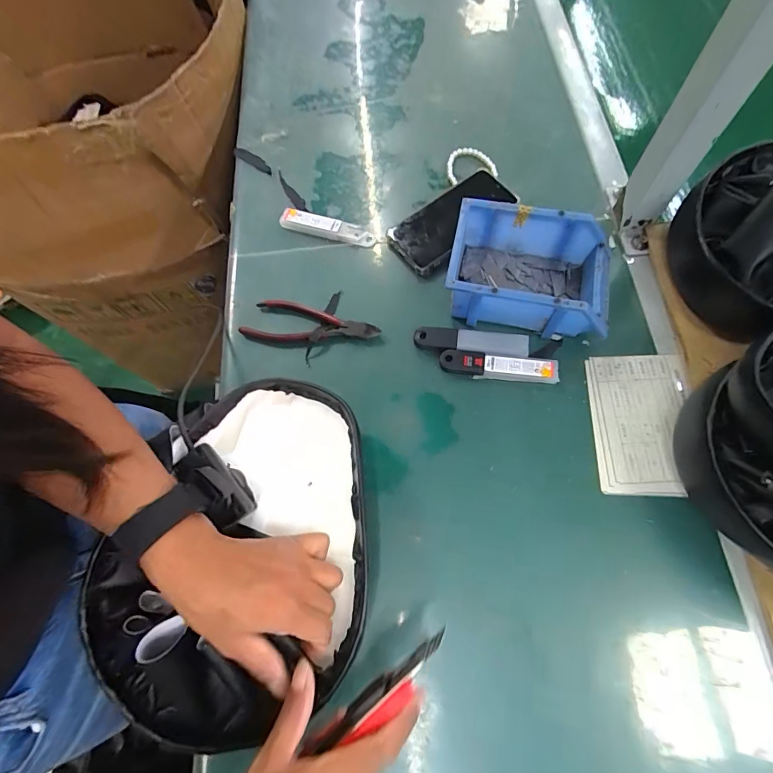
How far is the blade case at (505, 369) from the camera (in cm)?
45.4
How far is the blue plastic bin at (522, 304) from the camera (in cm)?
46.1
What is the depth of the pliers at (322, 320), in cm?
48.1
